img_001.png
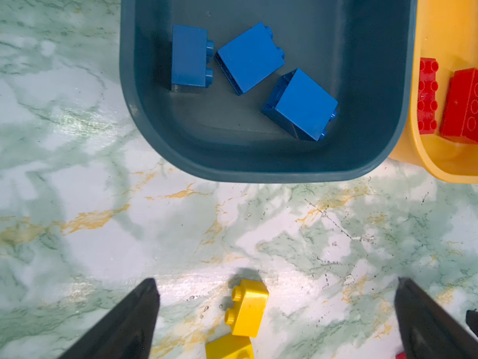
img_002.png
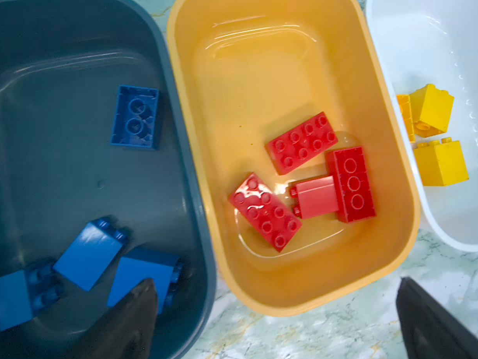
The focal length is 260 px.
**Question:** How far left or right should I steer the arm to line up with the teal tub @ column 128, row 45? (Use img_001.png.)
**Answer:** left by 62 mm

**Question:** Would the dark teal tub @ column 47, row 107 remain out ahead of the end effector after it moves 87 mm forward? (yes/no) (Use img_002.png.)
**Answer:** yes

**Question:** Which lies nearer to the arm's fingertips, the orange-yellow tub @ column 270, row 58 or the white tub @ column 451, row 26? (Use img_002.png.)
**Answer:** the orange-yellow tub

